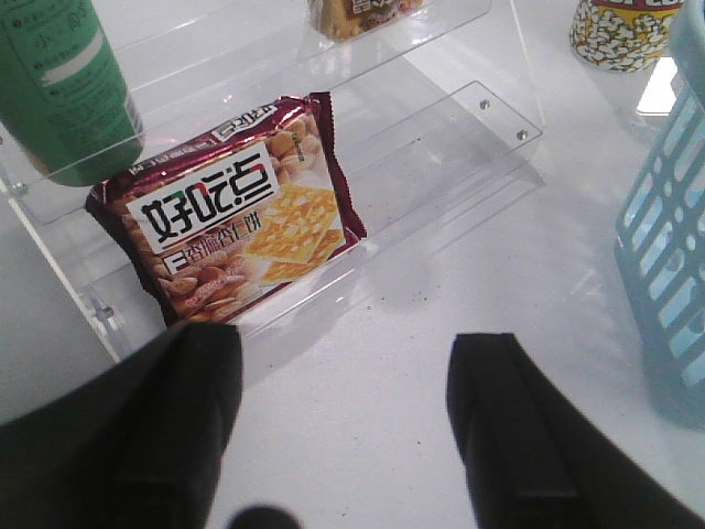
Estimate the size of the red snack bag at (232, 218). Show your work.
True size ≈ 13.6 cm
Opposite edges: (135, 264), (339, 168)
Size in the image = √((339 - 135)² + (264 - 168)²) = 225 px
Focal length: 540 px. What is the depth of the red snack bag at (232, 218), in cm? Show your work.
Depth = focal length · true size / size in the image = 540 · 13.6 / 225 = 32.6 cm
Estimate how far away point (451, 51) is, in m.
0.543
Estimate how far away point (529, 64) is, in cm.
53.1
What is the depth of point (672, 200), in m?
0.321
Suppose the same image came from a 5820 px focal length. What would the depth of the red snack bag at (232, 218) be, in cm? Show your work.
Depth = focal length · true size / size in the image = 5820 · 13.6 / 225 = 351.8 cm
